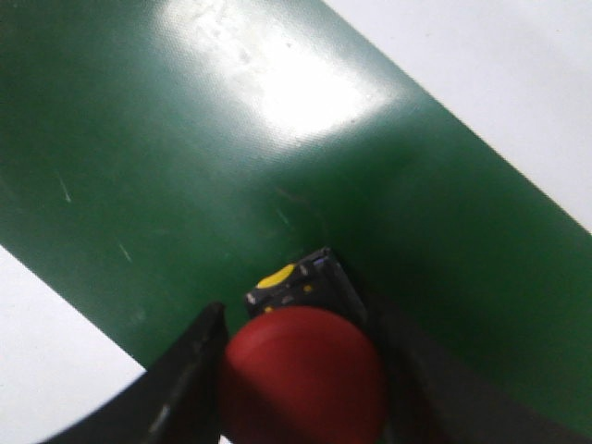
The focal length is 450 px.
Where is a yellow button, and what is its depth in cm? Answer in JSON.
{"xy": [282, 275], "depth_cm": 12.9}
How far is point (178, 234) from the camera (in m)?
0.176
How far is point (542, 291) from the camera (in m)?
0.165
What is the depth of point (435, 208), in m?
0.166
